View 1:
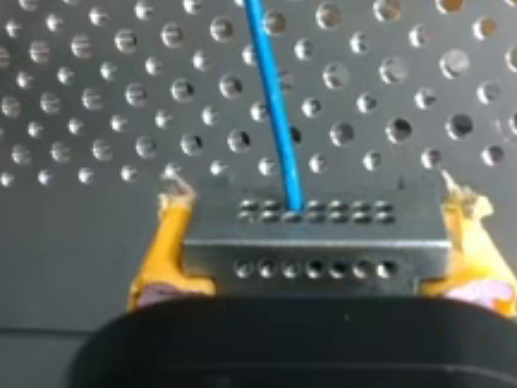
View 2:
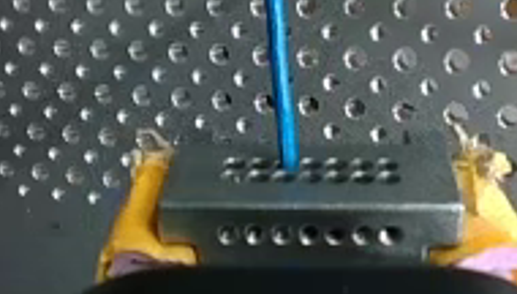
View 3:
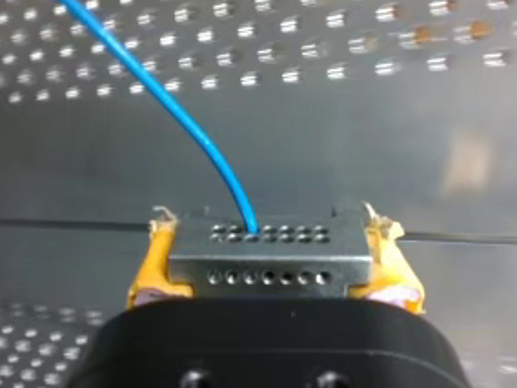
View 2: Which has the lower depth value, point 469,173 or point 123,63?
Of point 123,63 and point 469,173, the one nearer the lens is point 469,173.
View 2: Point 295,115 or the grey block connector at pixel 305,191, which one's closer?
When the grey block connector at pixel 305,191 and point 295,115 are compared by distance to the camera, the closer is the grey block connector at pixel 305,191.
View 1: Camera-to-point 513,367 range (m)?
The depth of point 513,367 is 0.078 m.
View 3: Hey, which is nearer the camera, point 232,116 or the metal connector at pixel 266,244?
Of the metal connector at pixel 266,244 and point 232,116, the one nearer the lens is the metal connector at pixel 266,244.
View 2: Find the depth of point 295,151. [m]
The distance from the camera to point 295,151 is 0.125 m.
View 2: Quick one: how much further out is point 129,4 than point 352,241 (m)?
From the camera, point 129,4 is more distant than point 352,241 by 0.240 m.
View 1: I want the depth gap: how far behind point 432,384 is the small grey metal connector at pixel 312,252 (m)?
Subtracting the depth of point 432,384 from that of the small grey metal connector at pixel 312,252 gives 0.040 m.
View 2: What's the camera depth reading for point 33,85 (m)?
As far as I can tell, point 33,85 is 0.390 m from the camera.
